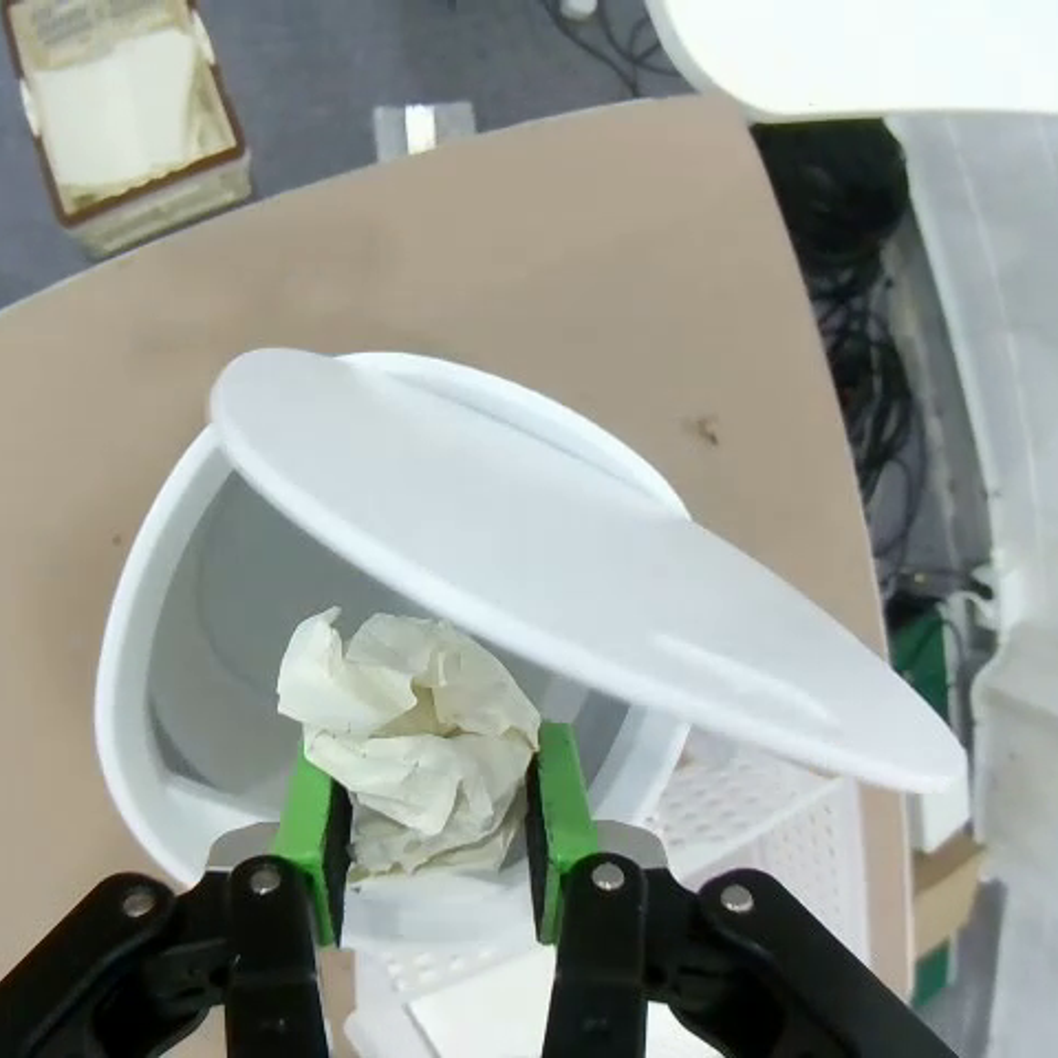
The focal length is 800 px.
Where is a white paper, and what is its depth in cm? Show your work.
Location: (415, 715)
Endpoints: (305, 735), (528, 760)
Span in the image = √((528 - 305)² + (760 - 735)²) = 224 px
Real span ≈ 3.7 cm
Distance = focal length · real span / span in the image = 800 · 3.7 / 224 = 13.2 cm
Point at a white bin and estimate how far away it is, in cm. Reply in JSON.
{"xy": [223, 574], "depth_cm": 29.2}
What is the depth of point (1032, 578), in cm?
127.7
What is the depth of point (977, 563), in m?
1.378
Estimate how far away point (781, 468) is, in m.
0.333
